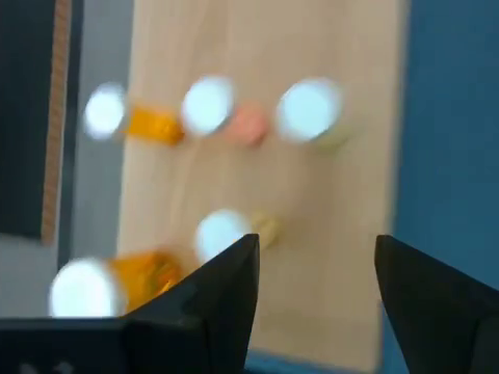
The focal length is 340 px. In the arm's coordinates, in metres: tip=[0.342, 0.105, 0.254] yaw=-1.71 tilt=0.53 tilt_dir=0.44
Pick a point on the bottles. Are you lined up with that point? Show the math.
Bottles: pixel (207, 104)
Spot straight below the gripper: (356, 235)
Gap right in the image ≈ -0.064 m
Gap up in the image ≈ 0.067 m
Image right, in the arm's axes = (cos(yaw), sin(yaw)) = (cos(-1.71), sin(-1.71)) = (-0.139, -0.990)
Image up, in the arm's axes = (-sin(yaw), cos(yaw)) = (0.990, -0.139)
Move = gap right × image right + gap up × image up = -0.064 × (-0.139, -0.990) + 0.067 × (0.990, -0.139) = (0.075, 0.054) m
Goal = tip + move = (0.342, 0.105) + (0.075, 0.054) = (0.417, 0.159) m
Length of the move = √(0.075² + 0.054²) = 0.092 m
Lined up (within 0.02 m)? 0.092 ≥ 0.02, so no
